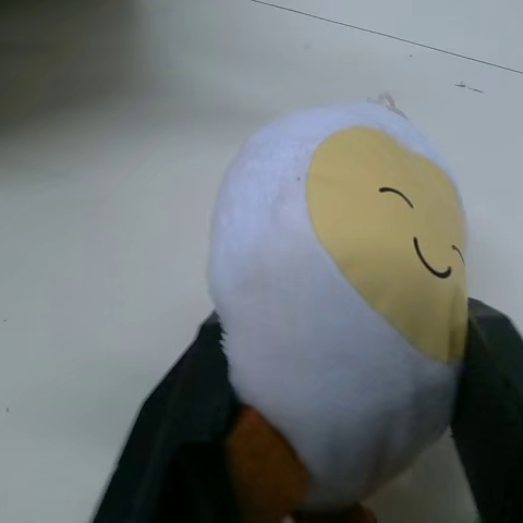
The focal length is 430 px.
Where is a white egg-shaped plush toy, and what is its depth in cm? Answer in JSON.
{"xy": [340, 288], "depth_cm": 6.3}
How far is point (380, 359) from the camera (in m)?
0.065
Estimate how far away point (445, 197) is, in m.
0.091
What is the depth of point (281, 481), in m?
0.062
